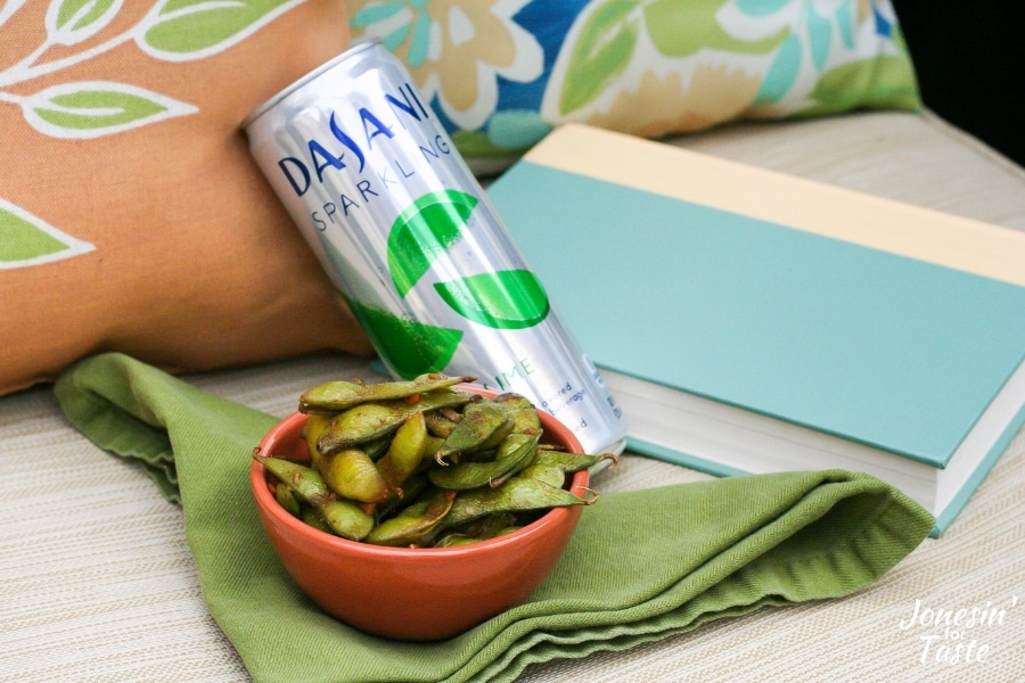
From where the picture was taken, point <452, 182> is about 62.1 centimeters away.
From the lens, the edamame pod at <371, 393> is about 52.4 centimeters away.
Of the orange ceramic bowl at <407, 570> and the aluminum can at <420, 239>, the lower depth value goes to the orange ceramic bowl.
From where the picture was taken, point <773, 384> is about 63.3 centimeters away.
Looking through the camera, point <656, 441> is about 65.5 centimeters away.
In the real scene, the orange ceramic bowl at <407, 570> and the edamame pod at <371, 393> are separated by 5.4 centimeters, point to point.
